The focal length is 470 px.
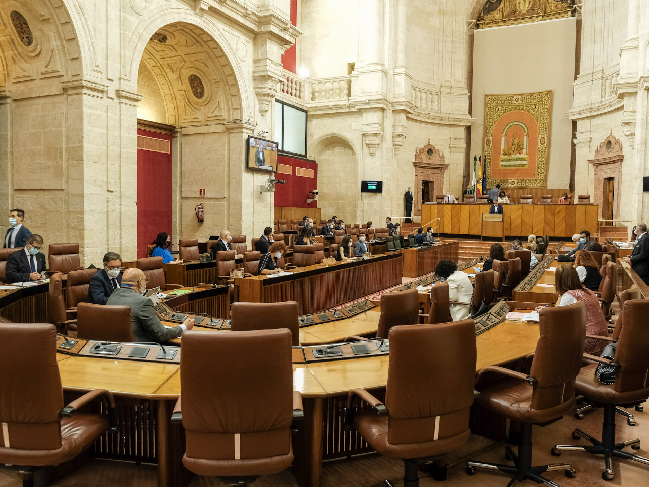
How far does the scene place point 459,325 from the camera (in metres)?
2.23

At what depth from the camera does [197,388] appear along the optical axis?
1954 millimetres

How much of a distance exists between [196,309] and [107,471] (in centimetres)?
276

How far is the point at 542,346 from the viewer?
8.36 ft

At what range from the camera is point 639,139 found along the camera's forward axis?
523 inches

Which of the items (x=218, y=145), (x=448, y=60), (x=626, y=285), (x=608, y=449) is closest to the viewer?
(x=608, y=449)

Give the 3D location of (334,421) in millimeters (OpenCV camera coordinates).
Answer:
(57, 1066, 2851)

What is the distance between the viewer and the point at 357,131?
17774 millimetres

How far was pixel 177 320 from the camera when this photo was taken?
12.8 ft

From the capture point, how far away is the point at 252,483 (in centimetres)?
264

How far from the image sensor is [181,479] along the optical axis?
8.25 ft

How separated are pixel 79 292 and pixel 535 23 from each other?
20271mm

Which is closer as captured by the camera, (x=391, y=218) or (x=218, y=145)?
(x=218, y=145)

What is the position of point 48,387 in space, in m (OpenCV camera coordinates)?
(-1.18, 0.61, 2.00)

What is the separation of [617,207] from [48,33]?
16393 mm

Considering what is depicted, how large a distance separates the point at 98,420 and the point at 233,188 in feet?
29.9

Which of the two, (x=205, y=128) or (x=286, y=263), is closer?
(x=286, y=263)

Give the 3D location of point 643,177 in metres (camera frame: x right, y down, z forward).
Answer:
(8.82, -1.82, 13.34)

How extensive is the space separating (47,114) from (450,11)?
17100 mm

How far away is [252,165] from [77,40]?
4.73m

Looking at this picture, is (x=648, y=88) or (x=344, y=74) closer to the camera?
(x=648, y=88)

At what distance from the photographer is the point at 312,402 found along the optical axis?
2.48 m

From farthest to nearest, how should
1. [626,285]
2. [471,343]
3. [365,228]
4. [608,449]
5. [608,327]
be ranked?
[365,228] > [626,285] > [608,327] > [608,449] > [471,343]
